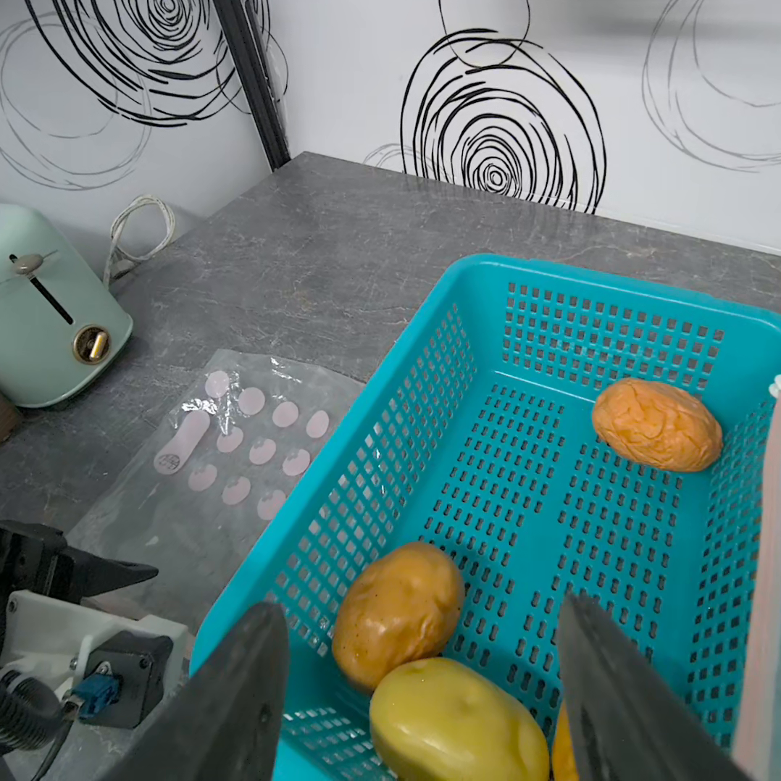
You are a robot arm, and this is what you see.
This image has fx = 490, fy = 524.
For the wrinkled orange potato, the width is 6 cm.
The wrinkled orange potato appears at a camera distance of 35 cm.
